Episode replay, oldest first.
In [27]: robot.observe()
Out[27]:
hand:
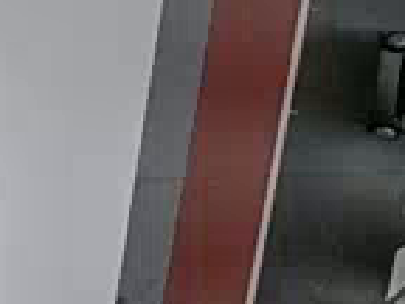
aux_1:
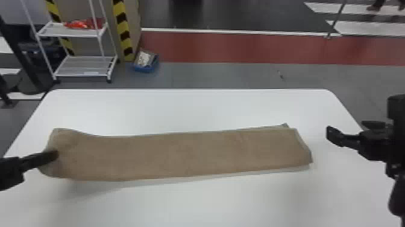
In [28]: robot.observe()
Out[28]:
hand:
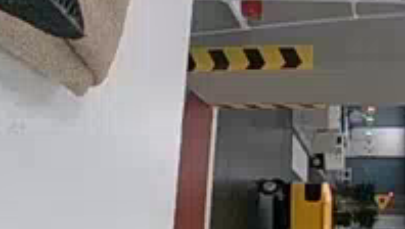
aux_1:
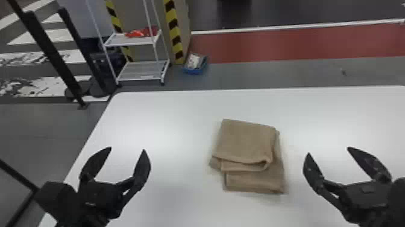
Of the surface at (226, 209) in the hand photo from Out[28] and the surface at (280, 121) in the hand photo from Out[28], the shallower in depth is the surface at (226, 209) in the hand photo from Out[28].
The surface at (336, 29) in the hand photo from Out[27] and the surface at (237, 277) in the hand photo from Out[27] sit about 1.51 metres from each other.
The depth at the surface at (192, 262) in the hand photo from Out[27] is 2.45 metres.
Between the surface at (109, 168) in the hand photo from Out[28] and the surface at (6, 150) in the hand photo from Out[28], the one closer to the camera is the surface at (6, 150) in the hand photo from Out[28].
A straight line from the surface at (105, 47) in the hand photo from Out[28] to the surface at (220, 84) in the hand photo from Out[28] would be 2.30 metres long.
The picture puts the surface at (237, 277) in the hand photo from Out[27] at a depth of 2.87 metres.
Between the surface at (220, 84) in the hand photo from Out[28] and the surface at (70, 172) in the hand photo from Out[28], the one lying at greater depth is the surface at (220, 84) in the hand photo from Out[28].
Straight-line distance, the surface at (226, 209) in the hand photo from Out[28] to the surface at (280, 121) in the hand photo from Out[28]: 2.42 metres.
